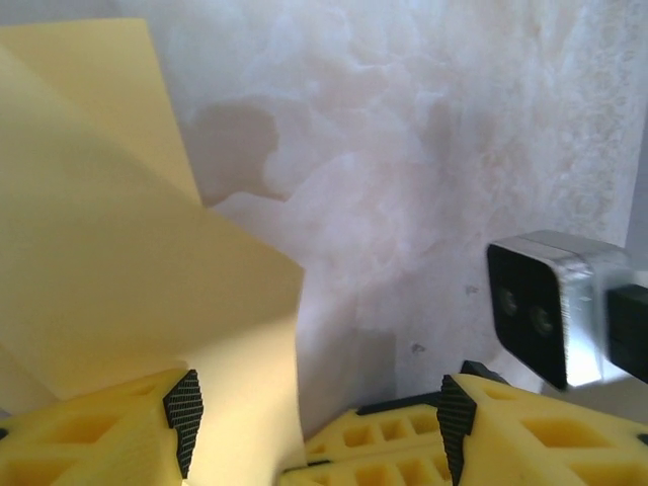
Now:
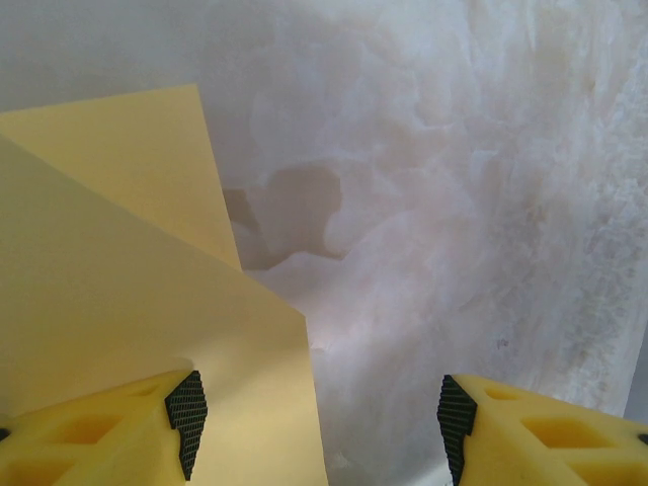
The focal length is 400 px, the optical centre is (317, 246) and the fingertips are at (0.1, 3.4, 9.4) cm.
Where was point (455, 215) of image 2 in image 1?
[404, 157]
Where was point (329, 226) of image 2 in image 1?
[267, 166]
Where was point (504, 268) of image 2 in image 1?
[465, 214]
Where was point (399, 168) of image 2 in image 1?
[338, 108]
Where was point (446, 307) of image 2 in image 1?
[406, 252]
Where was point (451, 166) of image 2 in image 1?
[394, 107]
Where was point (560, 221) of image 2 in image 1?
[519, 166]
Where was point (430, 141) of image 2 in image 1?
[369, 81]
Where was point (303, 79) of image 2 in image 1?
[220, 13]
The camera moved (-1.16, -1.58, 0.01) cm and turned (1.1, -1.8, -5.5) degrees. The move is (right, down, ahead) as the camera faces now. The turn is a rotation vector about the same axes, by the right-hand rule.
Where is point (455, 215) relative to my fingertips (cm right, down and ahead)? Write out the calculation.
Same point in image 1: (404, 157)
Lens distortion: small
With the camera's turn undone = (404, 157) rotated by (-1.1, 1.8, 5.5) degrees = (425, 174)
Shift in y = 174 - 215 = -41 px
Pixels from centre = 174 - 246 = -72 px
Depth = (focal length * move down - pixels from centre * move ahead) / shift = (400 * (-1.58) - (-72) * 0.01) / (-41) = (-632 - (-0.72)) / (-41) = -631.28 / (-41) = 15.4 cm
Right of the camera = (x - centre x) * depth / focal length = (455 - 317) * 15.4 / 400 = 5.3 cm
Down from the camera = (y - centre y) * depth / focal length = (215 - 246) * 15.4 / 400 = -1.2 cm
Offset = (right, down, depth) - fingertips = (5.3, -1.2, 15.4) - (0.1, 3.4, 9.4) = (5.2, -4.6, 6.0) cm
Between the fingers? no
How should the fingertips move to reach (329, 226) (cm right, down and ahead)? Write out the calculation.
Same point in image 1: (267, 166)
Lens distortion: small
With the camera's turn undone = (267, 166) rotated by (-1.1, 1.8, 5.5) degrees = (287, 170)
Shift in y = 170 - 226 = -56 px
Pixels from centre = 170 - 246 = -76 px
Depth = (focal length * move down - pixels from centre * move ahead) / shift = (400 * (-1.58) - (-76) * 0.01) / (-56) = (-632 - (-0.76)) / (-56) = -631.24 / (-56) = 11.3 cm
Right of the camera = (x - centre x) * depth / focal length = (329 - 317) * 11.3 / 400 = 0.3 cm
Down from the camera = (y - centre y) * depth / focal length = (226 - 246) * 11.3 / 400 = -0.6 cm
Offset = (right, down, depth) - fingertips = (0.3, -0.6, 11.3) - (0.1, 3.4, 9.4) = (0.2, -4.0, 1.9) cm
Between the fingers? no
